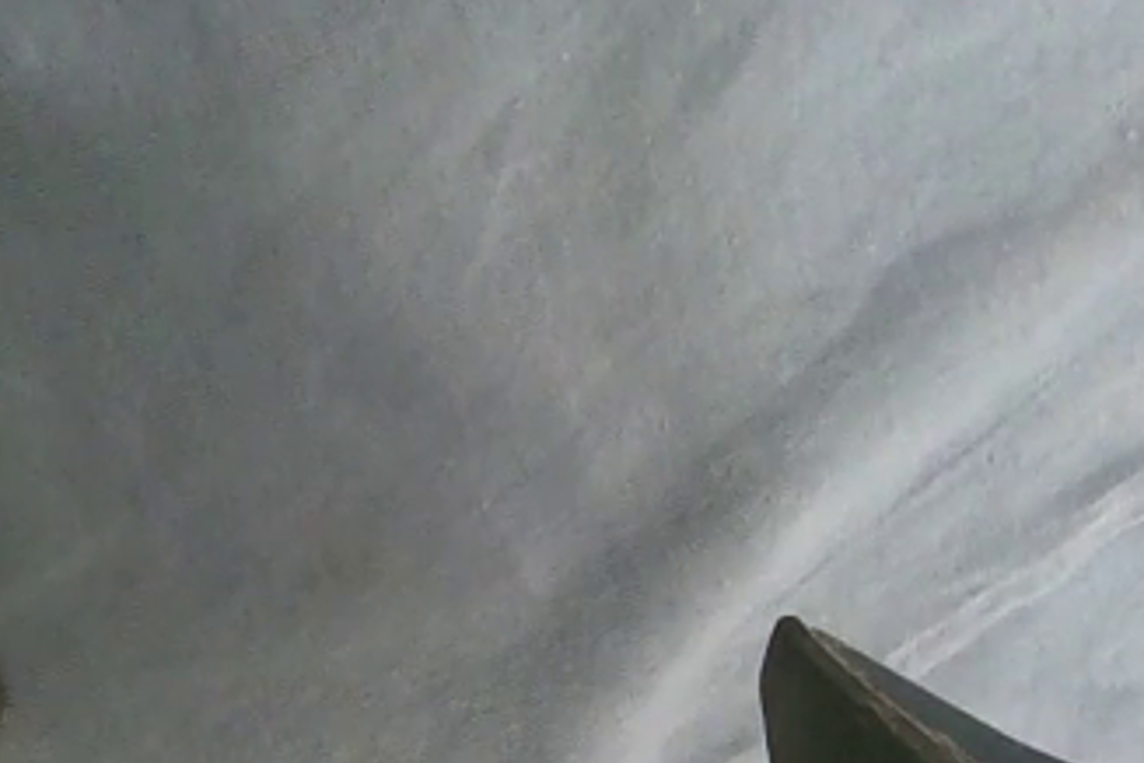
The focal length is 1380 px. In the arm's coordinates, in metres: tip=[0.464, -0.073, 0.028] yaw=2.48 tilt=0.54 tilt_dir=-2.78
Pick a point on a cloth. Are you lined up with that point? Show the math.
Cloth: at (613, 159)
Going straight down, the gripper lands at: (324, 588)
Gap right in the image ≈ 0.033 m
Gap up in the image ≈ 0.049 m
Image right, in the arm's axes = (cos(yaw), sin(yaw)) = (cos(2.48), sin(2.48)) = (-0.789, 0.614)
Image up, in the arm's axes = (-sin(yaw), cos(yaw)) = (-0.614, -0.789)
Move = gap right × image right + gap up × image up = 0.033 × (-0.789, 0.614) + 0.049 × (-0.614, -0.789) = (-0.056, -0.018) m
Goal = tip + move = (0.464, -0.073) + (-0.056, -0.018) = (0.408, -0.091) m
Length of the move = √((-0.056)² + (-0.018)²) = 0.059 m
Lined up (within 0.02 m)? 0.059 ≥ 0.02, so no
